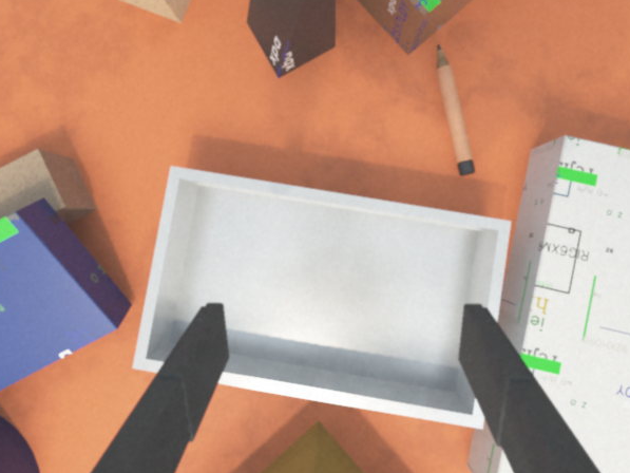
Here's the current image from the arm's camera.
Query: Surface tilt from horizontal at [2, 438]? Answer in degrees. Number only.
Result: 90
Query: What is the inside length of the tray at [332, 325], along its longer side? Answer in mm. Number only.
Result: 178
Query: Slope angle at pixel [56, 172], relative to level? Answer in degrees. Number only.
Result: 90
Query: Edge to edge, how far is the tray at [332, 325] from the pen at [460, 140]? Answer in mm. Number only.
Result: 26
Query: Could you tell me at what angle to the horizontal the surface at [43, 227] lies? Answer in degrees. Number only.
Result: 90
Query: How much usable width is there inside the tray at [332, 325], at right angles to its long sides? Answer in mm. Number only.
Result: 99
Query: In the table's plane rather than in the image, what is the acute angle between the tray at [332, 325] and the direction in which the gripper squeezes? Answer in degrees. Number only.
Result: 9
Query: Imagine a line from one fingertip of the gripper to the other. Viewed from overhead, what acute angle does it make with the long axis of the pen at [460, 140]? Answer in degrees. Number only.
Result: 79
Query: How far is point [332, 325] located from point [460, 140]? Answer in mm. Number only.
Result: 139
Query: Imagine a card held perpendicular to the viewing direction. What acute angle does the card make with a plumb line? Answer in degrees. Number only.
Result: 87
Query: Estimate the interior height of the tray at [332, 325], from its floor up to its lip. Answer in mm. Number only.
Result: 29
